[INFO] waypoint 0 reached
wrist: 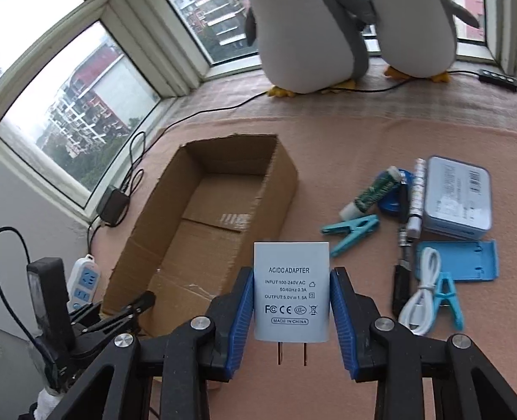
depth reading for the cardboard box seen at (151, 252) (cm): 32.9
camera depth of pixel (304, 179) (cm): 30.4
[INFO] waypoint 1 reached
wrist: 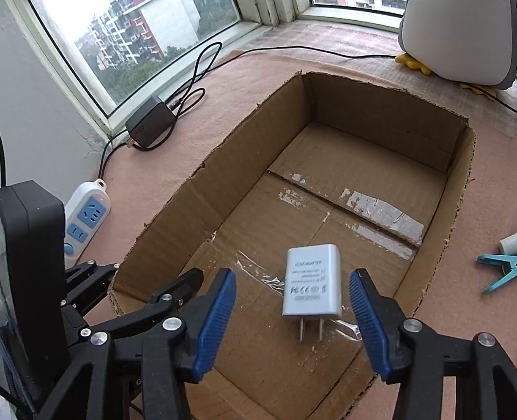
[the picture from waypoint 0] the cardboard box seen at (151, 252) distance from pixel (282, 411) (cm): 25.0
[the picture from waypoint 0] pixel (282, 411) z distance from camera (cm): 18.1
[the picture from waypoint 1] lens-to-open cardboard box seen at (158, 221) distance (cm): 18.6
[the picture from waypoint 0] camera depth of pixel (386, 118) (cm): 29.2
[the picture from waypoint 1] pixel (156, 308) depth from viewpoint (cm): 14.9
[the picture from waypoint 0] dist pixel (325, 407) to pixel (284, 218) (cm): 19.5
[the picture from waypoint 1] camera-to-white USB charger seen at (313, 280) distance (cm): 15.3
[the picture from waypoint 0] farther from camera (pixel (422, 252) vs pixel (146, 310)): pixel (146, 310)
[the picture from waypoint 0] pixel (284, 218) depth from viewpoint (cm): 28.1
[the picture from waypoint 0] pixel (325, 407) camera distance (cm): 16.8
